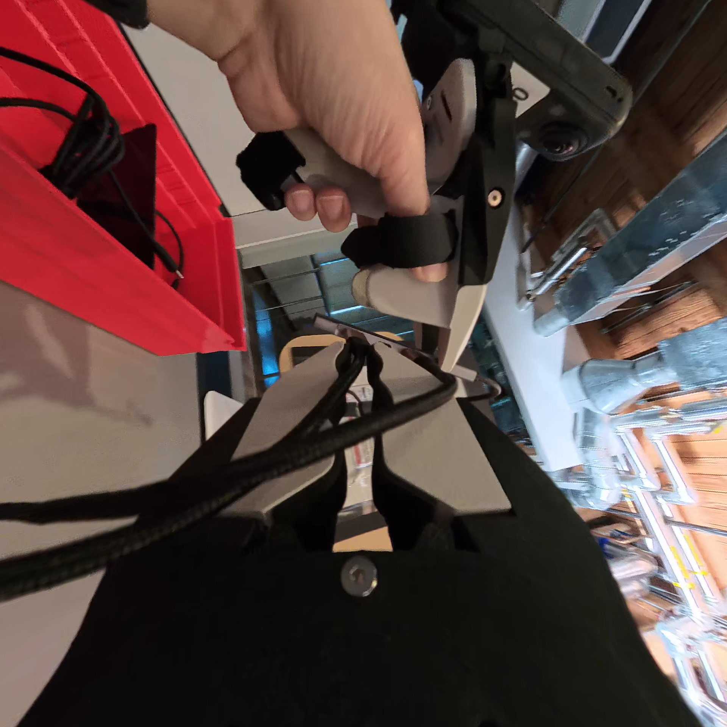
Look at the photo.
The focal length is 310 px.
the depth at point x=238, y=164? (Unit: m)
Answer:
0.144 m.
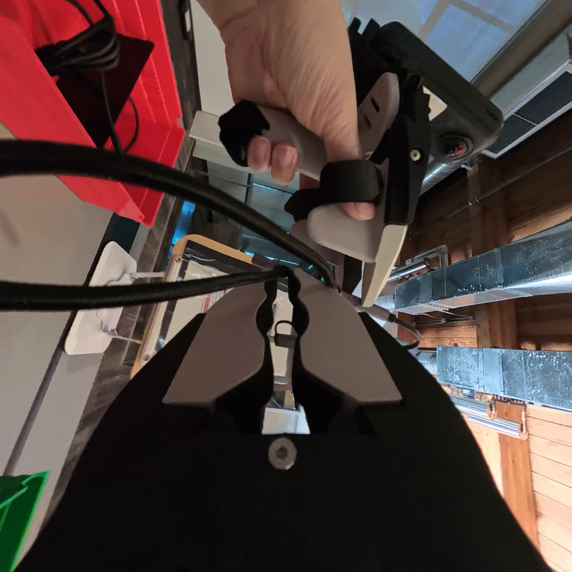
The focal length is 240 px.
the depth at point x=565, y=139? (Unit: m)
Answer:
2.108 m.
